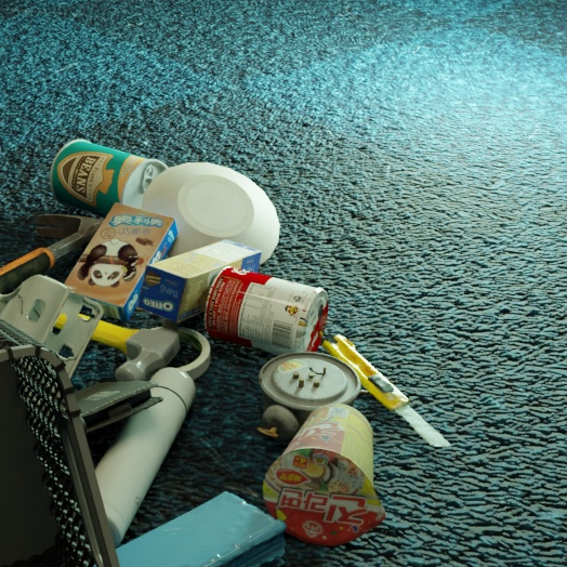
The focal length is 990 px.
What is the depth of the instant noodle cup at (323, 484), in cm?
91.2
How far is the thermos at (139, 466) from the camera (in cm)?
95.4
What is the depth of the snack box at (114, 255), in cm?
122.9
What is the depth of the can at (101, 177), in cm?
138.5
